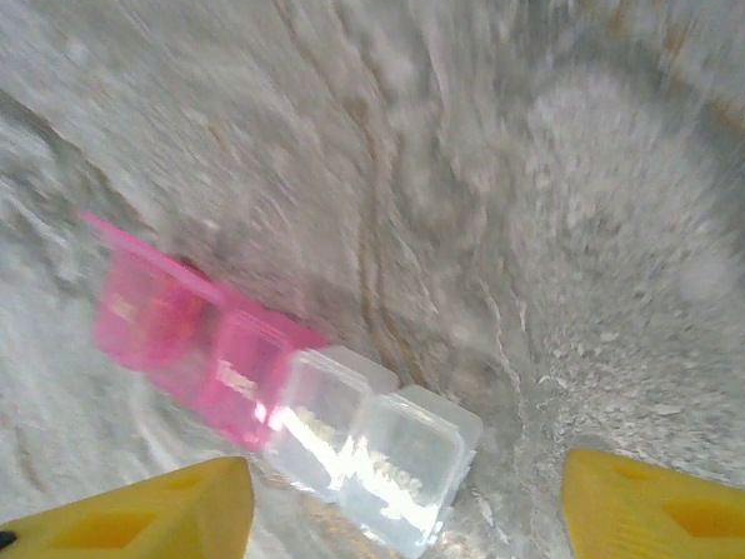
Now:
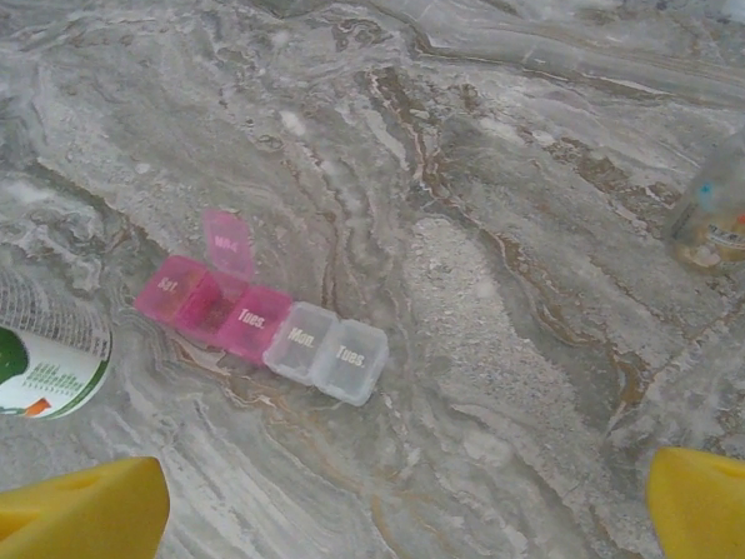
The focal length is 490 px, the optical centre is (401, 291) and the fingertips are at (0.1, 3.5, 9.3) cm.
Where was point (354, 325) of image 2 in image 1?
[401, 410]
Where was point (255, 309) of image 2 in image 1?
[240, 363]
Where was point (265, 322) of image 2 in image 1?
[257, 388]
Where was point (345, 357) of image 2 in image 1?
[389, 478]
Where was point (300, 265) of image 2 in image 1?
[319, 229]
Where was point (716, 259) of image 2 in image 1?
out of view
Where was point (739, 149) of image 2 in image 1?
out of view
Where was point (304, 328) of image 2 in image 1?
[316, 408]
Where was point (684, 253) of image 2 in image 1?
out of view
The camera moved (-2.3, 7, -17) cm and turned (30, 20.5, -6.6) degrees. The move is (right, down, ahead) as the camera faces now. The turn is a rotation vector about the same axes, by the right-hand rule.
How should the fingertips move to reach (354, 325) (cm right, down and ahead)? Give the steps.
In image 1: (401, 410)
Lens distortion: small
Without the rotation = (401, 410) rotated by (-30, -20.5, 6.6) degrees = (138, 777)
Parallax in y = 777 - 325 = 452 px
Pixels from centre = 777 - 291 = 486 px
Depth = (focal length × move down - pixels from centre × move ahead) / parallax = (490 × 7 - 486 × (-17)) / 452 = (3430 - (-8262)) / 452 = 11692 / 452 = 25.9 cm
Right of the camera = (x - centre x) × depth / focal length = (354 - 401) × 25.9 / 490 = -2.5 cm
Down from the camera = (y - centre y) × depth / focal length = (325 - 291) × 25.9 / 490 = 1.8 cm
From the fingertips = (right, down, depth) - fingertips = (-2.5, 1.8, 25.9) - (0.1, 3.5, 9.3) = (-2.6, -1.7, 16.6) cm
If I closed now, would that point be between the fingertips? no
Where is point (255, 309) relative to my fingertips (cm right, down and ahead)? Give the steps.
In image 1: (240, 363)
Lens distortion: small
Without the rotation = (240, 363) rotated by (-30, -20.5, 6.6) degrees = (-120, 702)
Parallax in y = 702 - 309 = 393 px
Pixels from centre = 702 - 291 = 411 px
Depth = (focal length × move down - pixels from centre × move ahead) / parallax = (490 × 7 - 411 × (-17)) / 393 = (3430 - (-6987)) / 393 = 10417 / 393 = 26.5 cm
Right of the camera = (x - centre x) × depth / focal length = (255 - 401) × 26.5 / 490 = -7.9 cm
Down from the camera = (y - centre y) × depth / focal length = (309 - 291) × 26.5 / 490 = 1.0 cm
From the fingertips = (right, down, depth) - fingertips = (-7.9, 1.0, 26.5) - (0.1, 3.5, 9.3) = (-8.0, -2.5, 17.2) cm
If I closed now, would that point be between the fingertips? no
